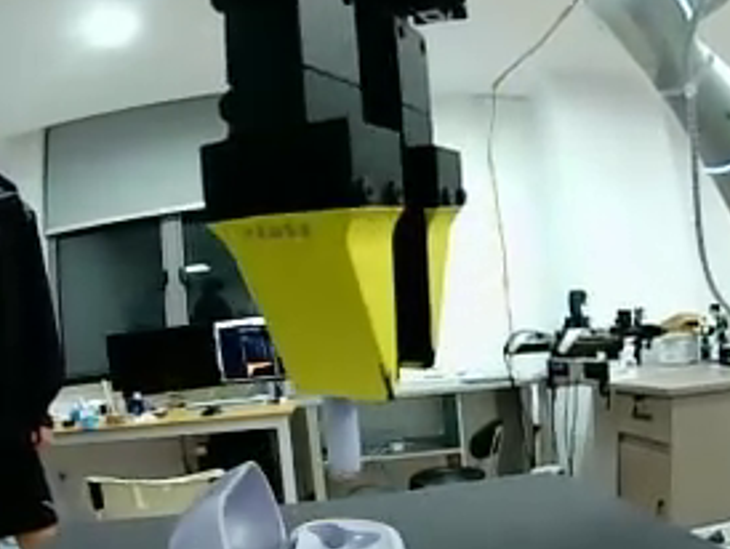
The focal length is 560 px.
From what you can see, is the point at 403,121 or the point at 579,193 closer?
the point at 403,121

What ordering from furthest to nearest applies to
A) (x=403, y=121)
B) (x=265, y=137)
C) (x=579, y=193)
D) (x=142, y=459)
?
1. (x=579, y=193)
2. (x=142, y=459)
3. (x=403, y=121)
4. (x=265, y=137)

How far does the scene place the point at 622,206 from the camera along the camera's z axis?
9.989ft

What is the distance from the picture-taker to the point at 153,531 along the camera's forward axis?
1.882 feet

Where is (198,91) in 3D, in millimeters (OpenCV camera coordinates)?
(-933, -1094, 3050)

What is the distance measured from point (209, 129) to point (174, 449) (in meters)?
1.830

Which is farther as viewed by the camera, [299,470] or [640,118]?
[640,118]

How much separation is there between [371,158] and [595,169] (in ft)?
10.935

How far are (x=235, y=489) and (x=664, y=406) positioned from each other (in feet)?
6.107

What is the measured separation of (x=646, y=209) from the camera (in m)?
3.052

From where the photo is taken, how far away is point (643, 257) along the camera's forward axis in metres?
3.010

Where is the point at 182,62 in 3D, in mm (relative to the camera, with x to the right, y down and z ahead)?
(-912, -1141, 2678)

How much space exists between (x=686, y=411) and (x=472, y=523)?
4.638 ft

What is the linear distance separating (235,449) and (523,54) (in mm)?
2549

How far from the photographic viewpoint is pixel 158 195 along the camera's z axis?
3129 millimetres

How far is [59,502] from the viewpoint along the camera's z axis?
2.514m

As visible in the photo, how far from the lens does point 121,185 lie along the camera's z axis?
3.123m

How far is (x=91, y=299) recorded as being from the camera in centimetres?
308.4

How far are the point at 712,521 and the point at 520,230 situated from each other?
6.591 ft

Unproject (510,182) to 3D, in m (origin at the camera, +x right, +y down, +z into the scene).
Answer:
(0.854, -0.570, 3.252)

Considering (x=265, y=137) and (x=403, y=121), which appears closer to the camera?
(x=265, y=137)

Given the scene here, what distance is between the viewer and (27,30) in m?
2.014

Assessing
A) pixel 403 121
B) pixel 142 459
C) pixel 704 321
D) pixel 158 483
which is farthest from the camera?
pixel 142 459
